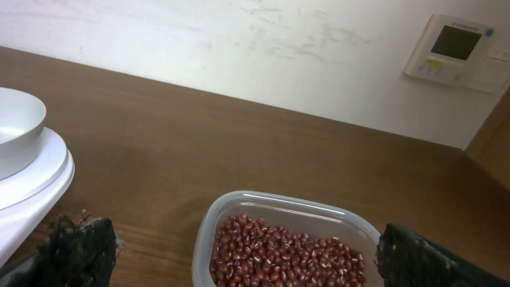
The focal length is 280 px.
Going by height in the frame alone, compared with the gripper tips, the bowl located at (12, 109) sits higher.
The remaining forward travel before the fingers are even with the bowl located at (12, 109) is 7.9 inches.
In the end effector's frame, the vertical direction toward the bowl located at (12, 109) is down.
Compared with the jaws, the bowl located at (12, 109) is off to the left.
